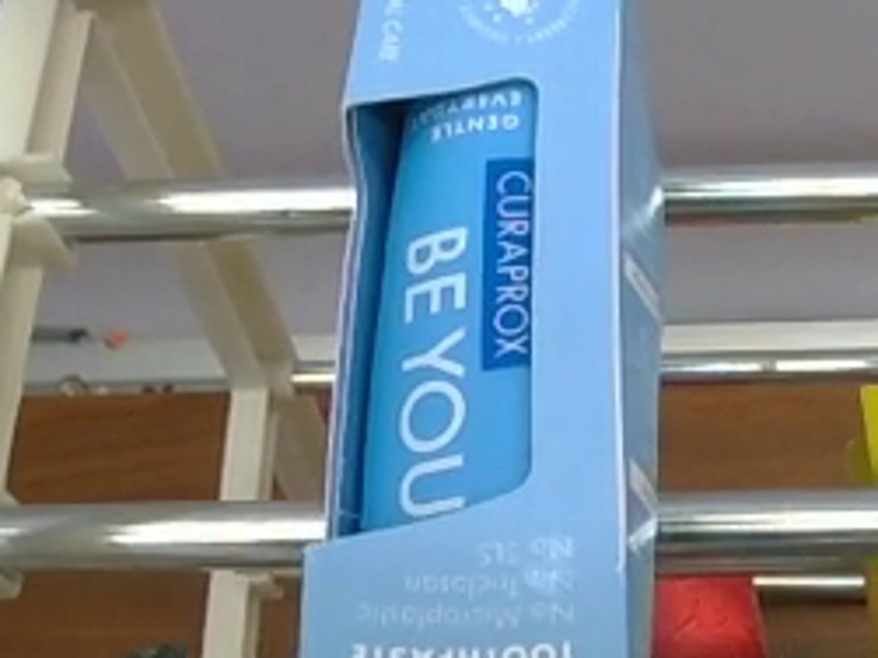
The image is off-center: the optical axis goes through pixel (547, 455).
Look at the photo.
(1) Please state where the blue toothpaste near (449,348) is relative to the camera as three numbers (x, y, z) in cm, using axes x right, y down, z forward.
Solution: -1.2, -1.3, 17.1
